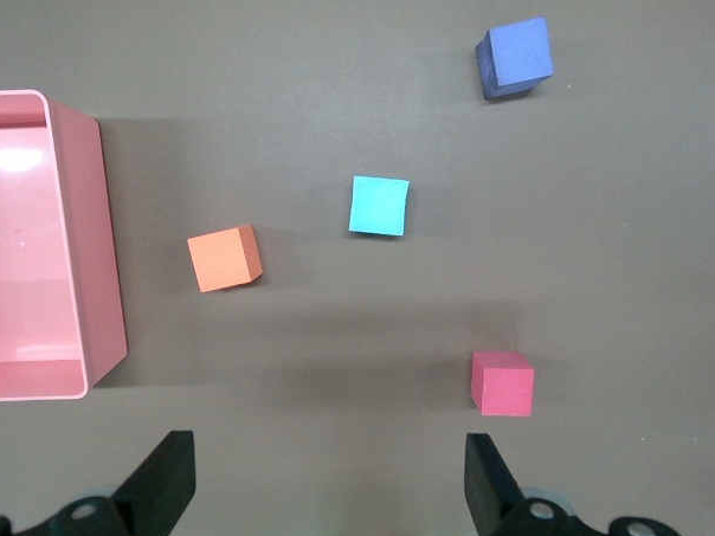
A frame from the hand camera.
### Find the depth of the spot at pixel <337, 200>. Use cm.
The camera is 55.6 centimeters from the spot at pixel <337, 200>.

### The spot at pixel <120, 505> — depth (cm)?
It's about 11.1 centimeters away.

### Tell me how far into the scene the spot at pixel <265, 231> sits, measured from the camera. Use cm.
Around 56.4 centimeters.

### Along the viewing direction, how far away is the spot at pixel <60, 146> (cm)?
About 46.0 centimeters.

### Tell me the distance between the spot at pixel <337, 200> and the spot at pixel <60, 146>. Use cm.
Roughly 29.4 centimeters in a straight line.

### need distance the spot at pixel <265, 231> to the spot at pixel <120, 505>
Use cm.
I'd say 46.8 centimeters.

